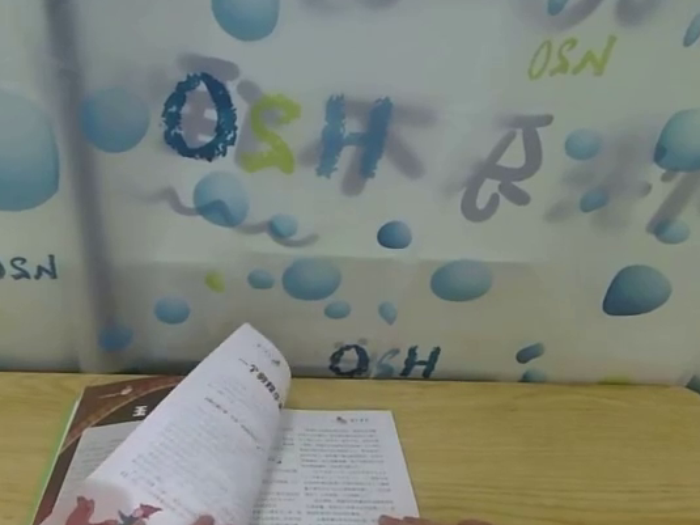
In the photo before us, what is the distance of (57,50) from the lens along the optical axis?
45.5 cm

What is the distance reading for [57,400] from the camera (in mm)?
618

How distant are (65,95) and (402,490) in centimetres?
48.9

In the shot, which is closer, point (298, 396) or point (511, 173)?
point (511, 173)

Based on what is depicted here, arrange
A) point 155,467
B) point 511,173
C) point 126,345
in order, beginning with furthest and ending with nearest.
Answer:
1. point 126,345
2. point 511,173
3. point 155,467

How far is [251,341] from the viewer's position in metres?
0.605

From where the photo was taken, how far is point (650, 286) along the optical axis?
669 millimetres

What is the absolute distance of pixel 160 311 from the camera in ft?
2.125

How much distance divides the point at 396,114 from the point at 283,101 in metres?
0.093

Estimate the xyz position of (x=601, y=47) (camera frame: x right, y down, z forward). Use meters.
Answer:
(0.196, -0.190, 0.536)

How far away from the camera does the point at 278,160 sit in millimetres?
543

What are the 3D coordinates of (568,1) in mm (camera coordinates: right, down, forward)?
(161, -218, 505)

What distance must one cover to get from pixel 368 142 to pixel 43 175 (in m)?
0.287

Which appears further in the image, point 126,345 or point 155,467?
point 126,345

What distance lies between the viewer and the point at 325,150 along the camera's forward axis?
0.536 m

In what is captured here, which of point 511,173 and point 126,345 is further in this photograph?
point 126,345

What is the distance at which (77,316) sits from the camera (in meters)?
0.623

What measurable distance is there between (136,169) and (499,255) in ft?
1.171

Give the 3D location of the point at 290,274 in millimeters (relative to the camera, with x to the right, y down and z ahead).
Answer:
(-60, 13, 620)

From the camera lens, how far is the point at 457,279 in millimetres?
638

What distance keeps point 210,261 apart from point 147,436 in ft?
0.644

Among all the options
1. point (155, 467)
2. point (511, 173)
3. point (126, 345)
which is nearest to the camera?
point (155, 467)

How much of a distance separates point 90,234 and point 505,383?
1.630 ft
